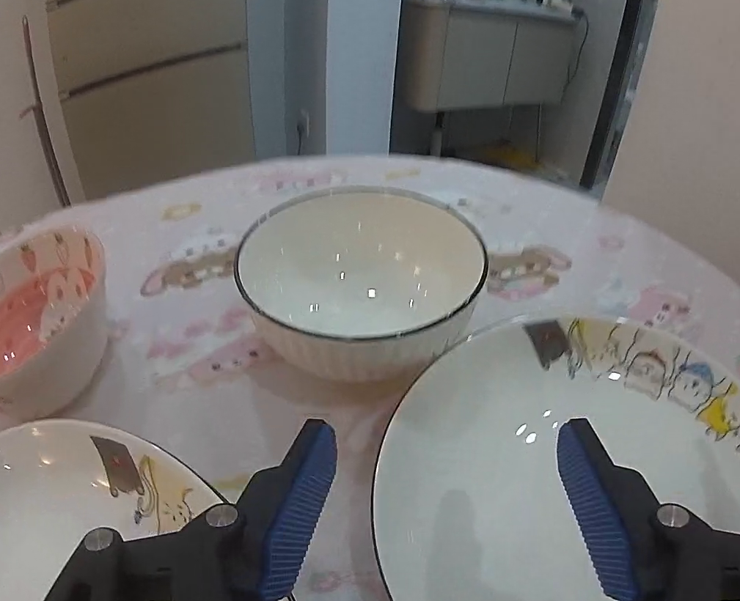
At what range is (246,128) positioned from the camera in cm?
116.6

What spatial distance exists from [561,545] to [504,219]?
256 millimetres

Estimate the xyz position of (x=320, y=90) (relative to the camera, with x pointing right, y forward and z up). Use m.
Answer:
(-0.175, 1.315, 0.659)

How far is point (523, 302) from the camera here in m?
0.270

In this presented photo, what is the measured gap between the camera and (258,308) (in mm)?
177

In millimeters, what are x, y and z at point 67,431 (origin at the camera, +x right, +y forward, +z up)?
(-127, 149, -51)

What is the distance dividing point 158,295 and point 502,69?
1.608m

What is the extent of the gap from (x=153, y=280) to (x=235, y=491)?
17.2 cm

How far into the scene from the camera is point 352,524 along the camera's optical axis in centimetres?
16.8

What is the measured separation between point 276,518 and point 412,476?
0.321ft

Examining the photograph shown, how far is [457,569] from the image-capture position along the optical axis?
15.1cm

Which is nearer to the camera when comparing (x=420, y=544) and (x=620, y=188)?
(x=420, y=544)

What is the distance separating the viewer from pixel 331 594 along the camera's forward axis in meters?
0.146

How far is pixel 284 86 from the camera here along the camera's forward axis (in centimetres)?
162.0

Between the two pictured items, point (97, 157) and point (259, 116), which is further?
point (259, 116)

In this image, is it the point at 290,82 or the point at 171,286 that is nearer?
the point at 171,286

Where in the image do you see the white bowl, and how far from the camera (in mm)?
(360, 285), 255 mm

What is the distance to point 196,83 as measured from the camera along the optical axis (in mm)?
1013
